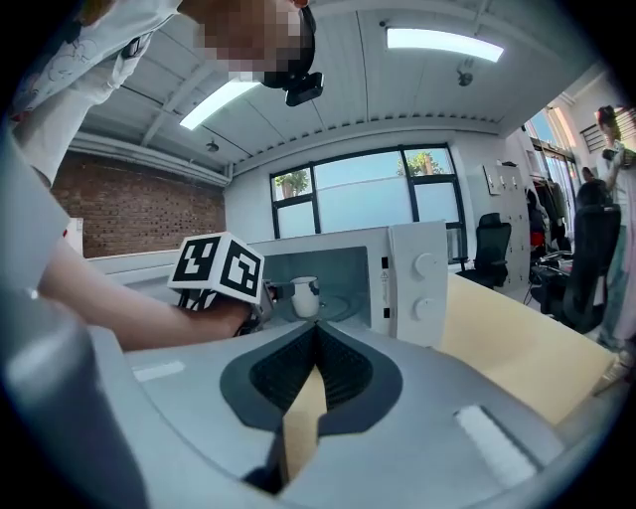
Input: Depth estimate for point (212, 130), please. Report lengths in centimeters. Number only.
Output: 150.8
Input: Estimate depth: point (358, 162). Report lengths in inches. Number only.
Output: 89.3
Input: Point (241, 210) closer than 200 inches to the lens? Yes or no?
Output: Yes.
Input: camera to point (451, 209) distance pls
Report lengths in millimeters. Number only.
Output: 1892
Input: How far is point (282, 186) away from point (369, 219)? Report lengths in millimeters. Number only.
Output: 1716
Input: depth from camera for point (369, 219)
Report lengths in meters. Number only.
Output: 2.312
